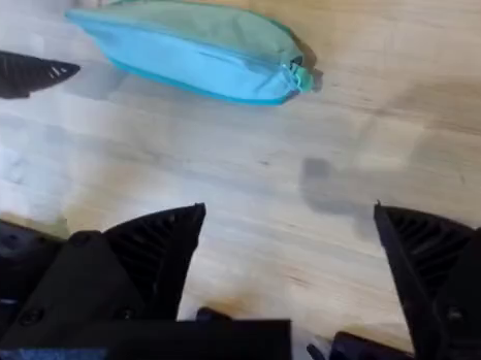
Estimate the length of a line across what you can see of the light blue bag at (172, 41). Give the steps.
True size ≈ 22.2 cm
Endpoints: (70, 19), (307, 70)
Size in pixels = √((307 - 70)² + (70 - 19)²) = 242 px
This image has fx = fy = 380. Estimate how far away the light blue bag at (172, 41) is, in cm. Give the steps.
Distance = focal length · true size / size in pixels = 380 · 22.2 / 242 = 34.9 cm
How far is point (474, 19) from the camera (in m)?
0.34
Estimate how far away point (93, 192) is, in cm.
48.7
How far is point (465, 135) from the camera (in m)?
0.36
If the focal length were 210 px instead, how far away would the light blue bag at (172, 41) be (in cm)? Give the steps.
Distance = focal length · true size / size in pixels = 210 · 22.2 / 242 = 19.3 cm
